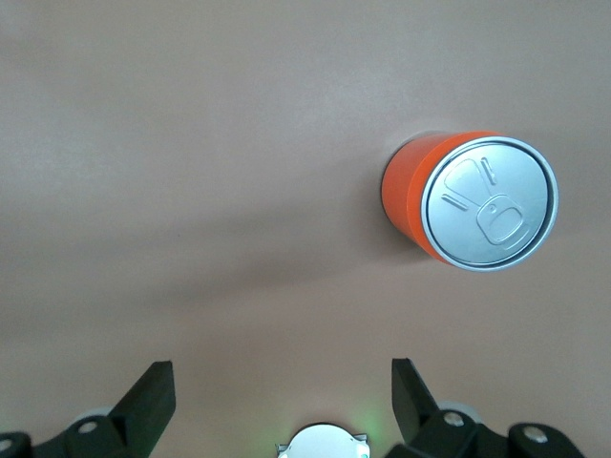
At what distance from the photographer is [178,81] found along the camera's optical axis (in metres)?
0.595

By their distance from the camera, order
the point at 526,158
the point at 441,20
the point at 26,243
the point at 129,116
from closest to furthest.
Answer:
the point at 526,158 → the point at 441,20 → the point at 129,116 → the point at 26,243

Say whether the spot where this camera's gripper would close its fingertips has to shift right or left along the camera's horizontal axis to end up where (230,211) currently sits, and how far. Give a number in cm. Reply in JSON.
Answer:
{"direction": "left", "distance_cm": 12.4}

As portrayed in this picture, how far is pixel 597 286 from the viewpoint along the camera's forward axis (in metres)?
0.667

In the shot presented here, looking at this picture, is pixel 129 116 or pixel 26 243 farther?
pixel 26 243

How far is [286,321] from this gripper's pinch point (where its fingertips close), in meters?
0.539

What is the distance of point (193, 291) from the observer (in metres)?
0.680

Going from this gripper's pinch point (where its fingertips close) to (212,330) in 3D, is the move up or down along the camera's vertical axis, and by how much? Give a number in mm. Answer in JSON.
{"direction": "down", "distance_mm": 130}

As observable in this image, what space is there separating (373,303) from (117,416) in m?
0.601

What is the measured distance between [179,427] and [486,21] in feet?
3.034

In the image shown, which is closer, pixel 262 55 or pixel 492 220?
pixel 492 220

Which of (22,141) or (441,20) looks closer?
(441,20)

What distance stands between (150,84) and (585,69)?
27.54 inches

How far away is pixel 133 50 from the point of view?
0.585 metres

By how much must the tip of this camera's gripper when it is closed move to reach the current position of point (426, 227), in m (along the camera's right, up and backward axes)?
(0.153, 0.063, -0.279)

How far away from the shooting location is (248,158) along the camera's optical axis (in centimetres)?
62.3

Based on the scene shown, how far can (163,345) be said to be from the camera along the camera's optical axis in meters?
0.706

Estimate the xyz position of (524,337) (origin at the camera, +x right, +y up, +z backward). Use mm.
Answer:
(410, -202, -692)

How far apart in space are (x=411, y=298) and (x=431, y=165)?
0.315 m

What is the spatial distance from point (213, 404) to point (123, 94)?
0.596m

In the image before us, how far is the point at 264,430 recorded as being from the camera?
74.8cm

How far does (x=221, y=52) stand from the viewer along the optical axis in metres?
0.584

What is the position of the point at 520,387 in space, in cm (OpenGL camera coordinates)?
(41.7, -30.9, -71.7)

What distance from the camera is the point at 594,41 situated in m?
0.575

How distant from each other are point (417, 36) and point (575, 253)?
0.467 metres

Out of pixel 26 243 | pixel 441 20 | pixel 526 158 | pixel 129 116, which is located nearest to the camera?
pixel 526 158

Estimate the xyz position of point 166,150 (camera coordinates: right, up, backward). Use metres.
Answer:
(-0.238, 0.135, -0.621)
